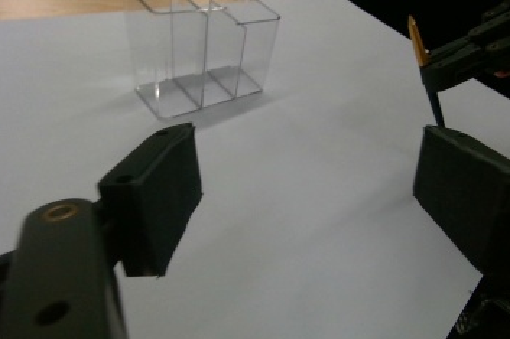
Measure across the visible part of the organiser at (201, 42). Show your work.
Real span ~ 13.0 cm
Opposite edges: (132, 59), (269, 59)
Span in the image = 269 - 132 = 137 px
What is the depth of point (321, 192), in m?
0.283
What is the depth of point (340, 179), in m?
0.300
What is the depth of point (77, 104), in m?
0.281
